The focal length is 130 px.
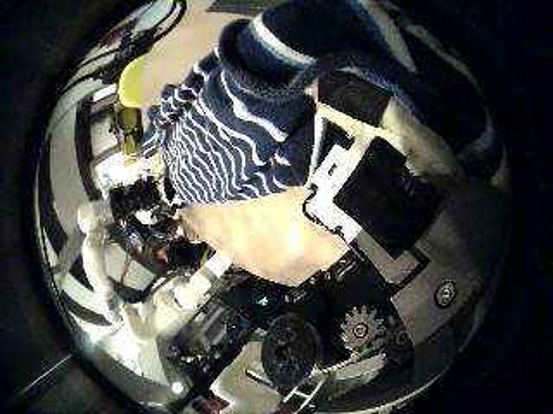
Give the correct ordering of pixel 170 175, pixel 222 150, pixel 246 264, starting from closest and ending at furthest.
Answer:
pixel 222 150 → pixel 170 175 → pixel 246 264

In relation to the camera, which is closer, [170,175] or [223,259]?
[170,175]

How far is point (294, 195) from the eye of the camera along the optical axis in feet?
0.56

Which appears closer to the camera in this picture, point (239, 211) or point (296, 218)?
point (296, 218)

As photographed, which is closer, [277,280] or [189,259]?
[277,280]

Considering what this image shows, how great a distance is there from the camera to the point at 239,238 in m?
0.32

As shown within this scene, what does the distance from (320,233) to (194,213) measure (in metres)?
0.41

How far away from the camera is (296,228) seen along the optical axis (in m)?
0.20

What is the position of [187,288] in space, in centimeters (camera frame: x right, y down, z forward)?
(-34.8, 35.1, 41.4)

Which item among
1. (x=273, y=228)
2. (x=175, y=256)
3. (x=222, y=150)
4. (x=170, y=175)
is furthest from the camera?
(x=175, y=256)

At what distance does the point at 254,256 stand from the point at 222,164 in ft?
0.80

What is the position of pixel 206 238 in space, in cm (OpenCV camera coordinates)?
(-26.7, 14.4, 48.9)

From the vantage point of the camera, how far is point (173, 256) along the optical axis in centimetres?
128.0

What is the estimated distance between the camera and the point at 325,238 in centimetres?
17.9

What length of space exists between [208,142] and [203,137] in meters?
0.01

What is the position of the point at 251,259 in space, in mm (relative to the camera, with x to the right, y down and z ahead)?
(-59, 160, 353)

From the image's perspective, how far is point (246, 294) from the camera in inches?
20.58

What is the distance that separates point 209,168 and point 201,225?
0.30 m

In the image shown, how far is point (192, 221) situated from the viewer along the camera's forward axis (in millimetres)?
475

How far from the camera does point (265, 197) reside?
200 mm

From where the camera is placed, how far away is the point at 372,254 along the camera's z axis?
14.8cm

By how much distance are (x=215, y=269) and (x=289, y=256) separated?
0.43 metres

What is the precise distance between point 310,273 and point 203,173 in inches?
11.54
